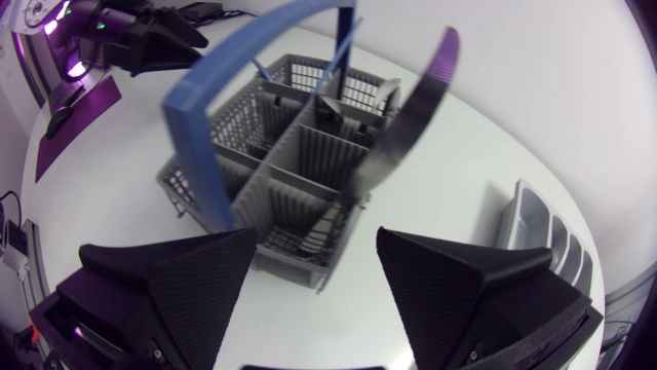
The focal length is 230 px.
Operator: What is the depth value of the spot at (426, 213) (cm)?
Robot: about 28.4 cm
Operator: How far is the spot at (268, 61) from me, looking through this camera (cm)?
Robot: about 48.4 cm
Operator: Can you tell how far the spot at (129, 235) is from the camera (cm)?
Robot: about 22.8 cm
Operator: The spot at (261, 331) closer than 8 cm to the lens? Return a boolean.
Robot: false
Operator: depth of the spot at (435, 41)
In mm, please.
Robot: about 433 mm
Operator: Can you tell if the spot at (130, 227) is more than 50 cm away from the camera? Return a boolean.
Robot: false
